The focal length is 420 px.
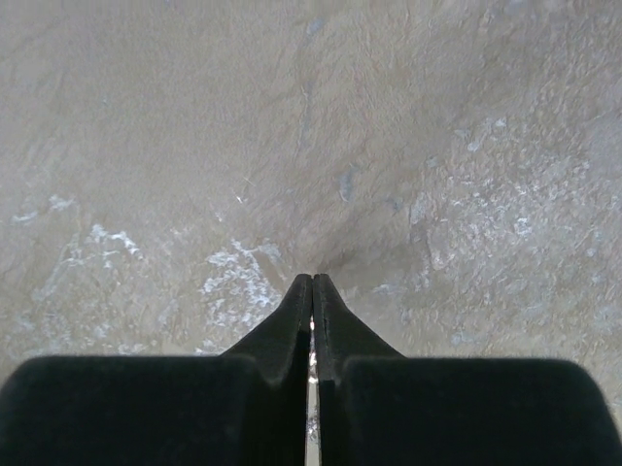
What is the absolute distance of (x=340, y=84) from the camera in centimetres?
13.9

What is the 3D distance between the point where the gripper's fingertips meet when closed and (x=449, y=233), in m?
0.052

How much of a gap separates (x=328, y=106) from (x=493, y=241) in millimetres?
75

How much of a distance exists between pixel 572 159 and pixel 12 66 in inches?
7.65

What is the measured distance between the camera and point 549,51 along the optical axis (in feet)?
0.427

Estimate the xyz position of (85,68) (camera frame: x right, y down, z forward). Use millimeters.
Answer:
(-77, -56, 145)

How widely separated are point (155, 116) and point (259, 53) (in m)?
0.042

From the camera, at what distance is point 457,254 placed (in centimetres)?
15.3

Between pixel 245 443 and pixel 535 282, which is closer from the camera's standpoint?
pixel 245 443

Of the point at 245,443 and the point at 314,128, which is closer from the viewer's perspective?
the point at 245,443

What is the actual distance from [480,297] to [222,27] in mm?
131

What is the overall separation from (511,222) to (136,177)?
136mm

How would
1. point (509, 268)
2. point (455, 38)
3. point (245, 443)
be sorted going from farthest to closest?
1. point (509, 268)
2. point (455, 38)
3. point (245, 443)

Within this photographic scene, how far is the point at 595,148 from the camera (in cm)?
13.7

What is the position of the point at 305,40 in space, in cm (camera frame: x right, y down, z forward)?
(-0.2, -6.2, 13.6)

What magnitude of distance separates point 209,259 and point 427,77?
101 millimetres

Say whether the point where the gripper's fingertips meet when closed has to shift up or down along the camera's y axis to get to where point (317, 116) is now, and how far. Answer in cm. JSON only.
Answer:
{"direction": "up", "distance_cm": 5.7}

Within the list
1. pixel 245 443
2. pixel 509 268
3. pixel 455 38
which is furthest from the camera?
pixel 509 268

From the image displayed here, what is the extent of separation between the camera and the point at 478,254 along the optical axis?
0.152m

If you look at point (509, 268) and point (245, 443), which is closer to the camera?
point (245, 443)

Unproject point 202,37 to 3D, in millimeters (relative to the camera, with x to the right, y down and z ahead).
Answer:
(-35, -64, 139)

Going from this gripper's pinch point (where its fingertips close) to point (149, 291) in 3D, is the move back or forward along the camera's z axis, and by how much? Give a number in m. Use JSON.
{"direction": "forward", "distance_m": 0.020}

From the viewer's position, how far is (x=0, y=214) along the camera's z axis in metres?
0.165

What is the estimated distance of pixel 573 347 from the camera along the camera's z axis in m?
0.160

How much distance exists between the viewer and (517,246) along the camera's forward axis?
0.150 meters

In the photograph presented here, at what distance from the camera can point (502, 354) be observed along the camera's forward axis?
0.163m

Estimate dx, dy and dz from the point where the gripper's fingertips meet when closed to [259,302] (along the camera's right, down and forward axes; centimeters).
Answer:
(-2.1, 1.0, 1.7)
